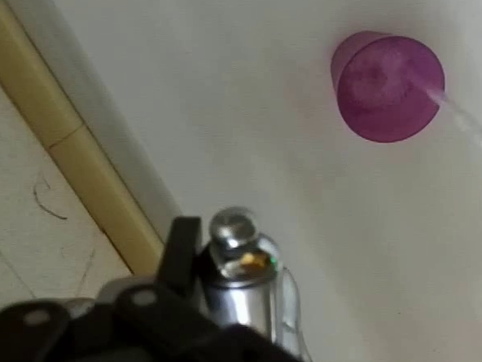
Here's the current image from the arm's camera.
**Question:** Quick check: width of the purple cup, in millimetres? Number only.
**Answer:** 78

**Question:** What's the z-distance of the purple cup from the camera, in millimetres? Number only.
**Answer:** 413

